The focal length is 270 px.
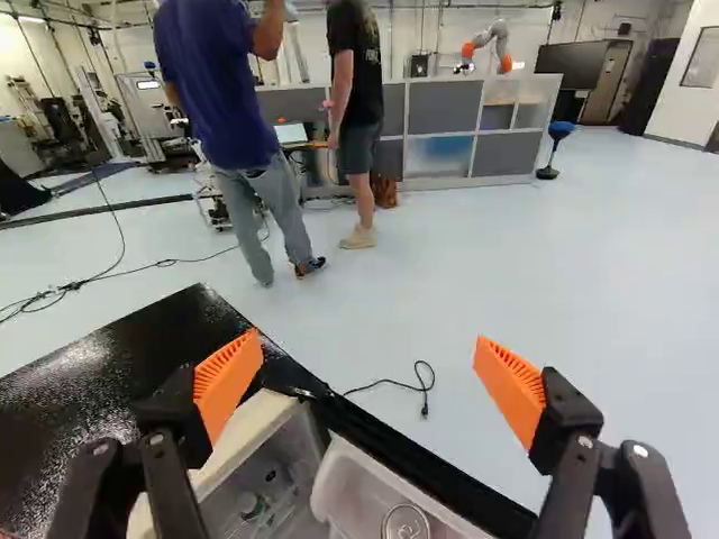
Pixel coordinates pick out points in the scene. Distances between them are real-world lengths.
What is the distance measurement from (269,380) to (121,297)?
7.193 feet

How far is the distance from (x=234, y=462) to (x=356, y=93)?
6.672 ft

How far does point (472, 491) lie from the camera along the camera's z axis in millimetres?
271

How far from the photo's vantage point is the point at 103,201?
3.621 metres

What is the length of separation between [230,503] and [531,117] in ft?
14.060

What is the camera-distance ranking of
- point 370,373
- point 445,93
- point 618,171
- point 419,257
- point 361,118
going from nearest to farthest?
point 370,373 < point 361,118 < point 419,257 < point 445,93 < point 618,171

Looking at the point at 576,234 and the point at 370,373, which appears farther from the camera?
the point at 576,234

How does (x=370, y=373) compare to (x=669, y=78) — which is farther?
(x=669, y=78)

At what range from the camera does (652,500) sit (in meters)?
0.082

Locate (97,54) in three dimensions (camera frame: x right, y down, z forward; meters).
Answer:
(-5.588, -4.684, 5.180)

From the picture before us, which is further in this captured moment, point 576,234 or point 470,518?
point 576,234

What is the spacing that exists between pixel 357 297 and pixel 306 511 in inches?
48.90

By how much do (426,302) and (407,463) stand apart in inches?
58.24

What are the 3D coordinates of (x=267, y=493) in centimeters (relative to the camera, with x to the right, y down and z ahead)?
(-24.0, 49.6, 62.7)

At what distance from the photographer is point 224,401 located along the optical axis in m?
0.134

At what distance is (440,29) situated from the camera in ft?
20.928

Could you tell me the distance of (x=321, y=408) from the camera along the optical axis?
346 millimetres

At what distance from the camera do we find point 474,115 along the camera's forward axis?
3133 millimetres

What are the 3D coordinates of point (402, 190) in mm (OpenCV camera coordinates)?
(427, -1210, 3523)

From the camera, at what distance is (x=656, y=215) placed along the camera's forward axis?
107.97 inches

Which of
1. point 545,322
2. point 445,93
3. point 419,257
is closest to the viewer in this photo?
point 545,322

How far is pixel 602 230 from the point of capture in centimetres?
248.2

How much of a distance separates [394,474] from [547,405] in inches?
10.12
